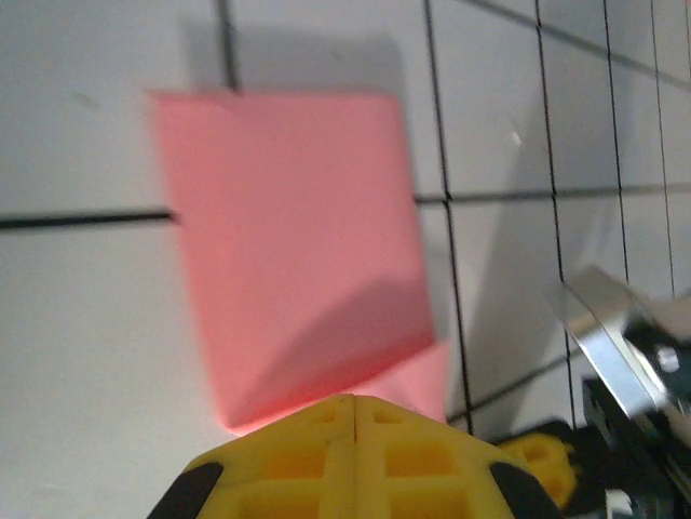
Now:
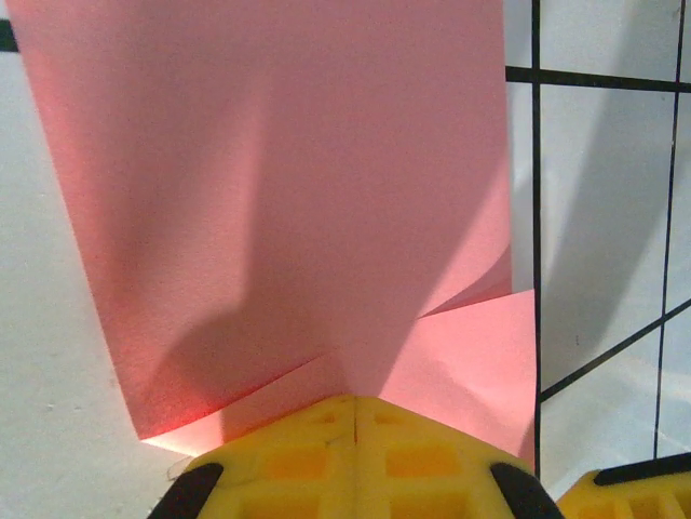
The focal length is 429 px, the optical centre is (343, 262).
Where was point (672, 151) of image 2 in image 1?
[557, 236]
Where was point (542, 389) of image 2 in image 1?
[473, 403]
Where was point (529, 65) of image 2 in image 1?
[442, 194]
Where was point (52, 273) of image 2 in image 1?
[194, 319]
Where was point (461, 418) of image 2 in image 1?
hidden
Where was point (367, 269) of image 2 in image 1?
[347, 319]
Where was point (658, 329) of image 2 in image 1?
[564, 364]
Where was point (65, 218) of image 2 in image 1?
[201, 293]
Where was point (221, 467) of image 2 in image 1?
on the gripper
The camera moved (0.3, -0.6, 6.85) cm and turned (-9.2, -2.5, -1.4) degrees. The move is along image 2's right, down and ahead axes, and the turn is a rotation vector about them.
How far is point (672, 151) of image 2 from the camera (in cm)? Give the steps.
Same point in image 1: (557, 236)
Lens distortion: small
Corrected for the turn = (557, 236) rotated by (9.2, 2.5, 1.4) degrees = (588, 170)
Parallax in x = 588 - 672 = -84 px
Pixels from centre = 588 - 343 = 245 px
Depth = (focal length * move right - pixels from centre * move ahead) / parallax = (429 * 0.3 - 245 * 6.85) / (-84) = (128.7 - 1678.25) / (-84) = -1549.55 / (-84) = 18.4 cm
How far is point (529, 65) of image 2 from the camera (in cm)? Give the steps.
Same point in image 1: (442, 194)
Lens distortion: small
Corrected for the turn = (442, 194) rotated by (9.2, 2.5, 1.4) degrees = (469, 123)
Parallax in x = 469 - 529 = -60 px
Pixels from centre = 469 - 343 = 126 px
Depth = (focal length * move right - pixels from centre * move ahead) / parallax = (429 * 0.3 - 126 * 6.85) / (-60) = (128.7 - 863.1) / (-60) = -734.4 / (-60) = 12.2 cm
